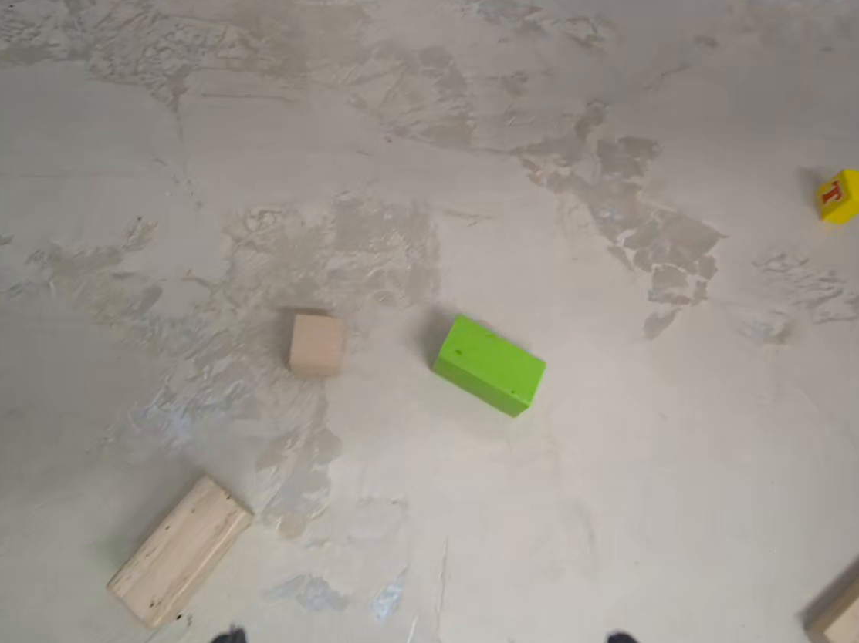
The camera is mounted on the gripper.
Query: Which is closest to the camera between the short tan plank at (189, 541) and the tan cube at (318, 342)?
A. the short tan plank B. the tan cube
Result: A
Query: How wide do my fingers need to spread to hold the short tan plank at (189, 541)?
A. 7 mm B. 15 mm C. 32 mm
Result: C
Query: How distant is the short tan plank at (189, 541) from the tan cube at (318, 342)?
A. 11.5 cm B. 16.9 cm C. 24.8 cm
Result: A
